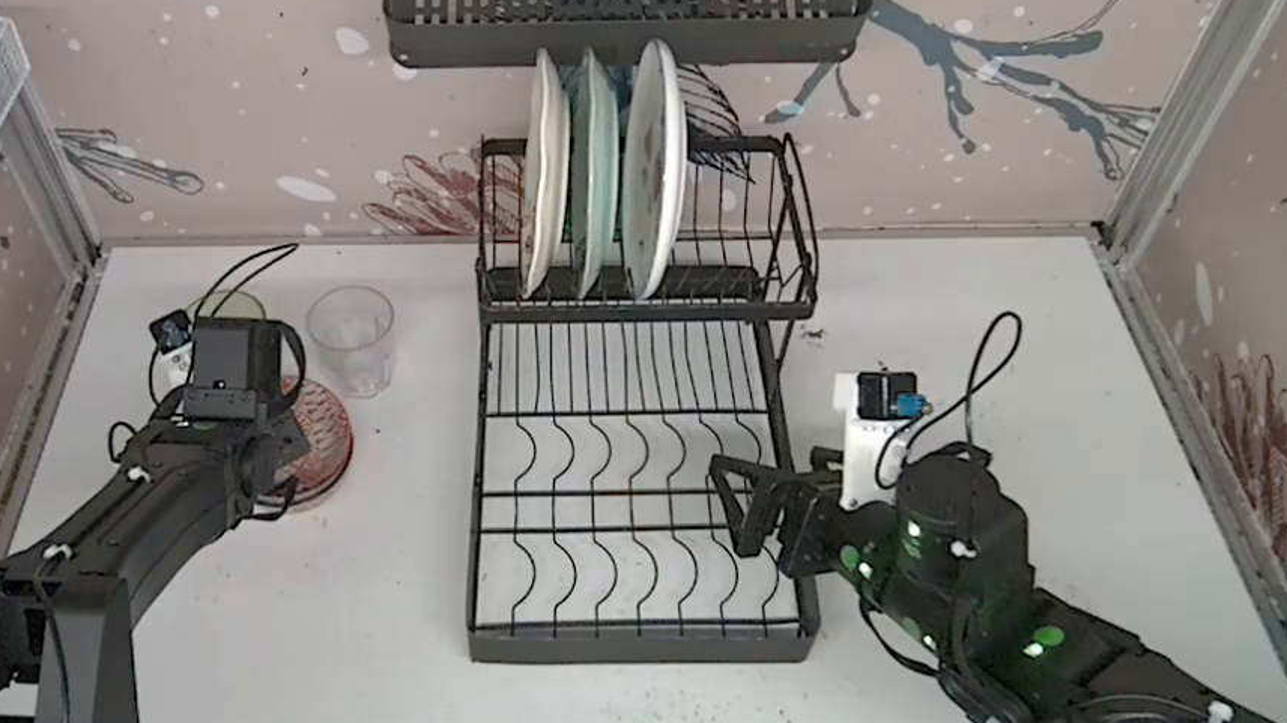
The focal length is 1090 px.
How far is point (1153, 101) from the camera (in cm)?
114.4
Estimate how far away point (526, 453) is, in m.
1.03
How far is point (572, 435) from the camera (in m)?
1.04
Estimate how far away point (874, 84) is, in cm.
114.1
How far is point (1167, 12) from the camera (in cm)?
106.2
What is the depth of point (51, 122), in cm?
114.9
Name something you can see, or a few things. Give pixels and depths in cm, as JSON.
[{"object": "pale green plate", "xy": [594, 136], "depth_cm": 78.0}]
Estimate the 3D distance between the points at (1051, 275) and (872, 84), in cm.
30.0
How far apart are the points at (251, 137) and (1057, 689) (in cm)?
92.2
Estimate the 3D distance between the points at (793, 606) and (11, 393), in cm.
82.2
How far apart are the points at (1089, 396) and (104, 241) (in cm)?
108.4
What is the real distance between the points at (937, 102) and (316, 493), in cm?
75.3
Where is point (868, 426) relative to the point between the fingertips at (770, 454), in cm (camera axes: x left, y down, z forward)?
-4.3, -3.0, -10.3
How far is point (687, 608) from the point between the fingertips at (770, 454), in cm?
18.3
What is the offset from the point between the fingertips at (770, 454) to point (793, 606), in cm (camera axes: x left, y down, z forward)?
-4.3, 14.2, 11.5
